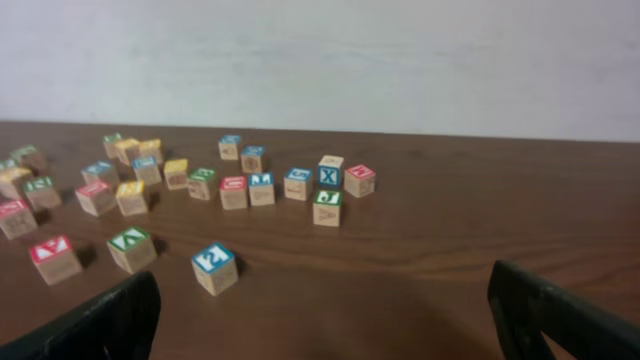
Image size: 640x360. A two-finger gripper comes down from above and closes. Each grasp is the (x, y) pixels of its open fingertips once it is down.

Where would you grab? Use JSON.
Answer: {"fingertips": [[113, 207], [158, 200]]}

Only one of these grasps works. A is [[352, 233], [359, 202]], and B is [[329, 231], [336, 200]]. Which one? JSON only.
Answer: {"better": "B", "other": "misses"}

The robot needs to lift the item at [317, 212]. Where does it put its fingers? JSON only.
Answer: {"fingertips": [[306, 212], [350, 216]]}

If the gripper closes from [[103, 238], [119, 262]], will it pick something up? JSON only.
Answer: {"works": false, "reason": "misses"}

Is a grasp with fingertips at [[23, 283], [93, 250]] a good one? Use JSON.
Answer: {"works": true}

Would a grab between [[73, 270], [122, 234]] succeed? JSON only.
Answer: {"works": false, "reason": "misses"}

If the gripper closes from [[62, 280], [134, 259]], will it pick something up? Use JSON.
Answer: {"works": false, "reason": "finger_hits_object"}

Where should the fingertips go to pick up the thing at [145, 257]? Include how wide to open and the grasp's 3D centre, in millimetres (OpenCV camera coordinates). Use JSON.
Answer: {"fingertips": [[102, 262], [167, 247]], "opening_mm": 62, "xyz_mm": [-187, 79, 333]}

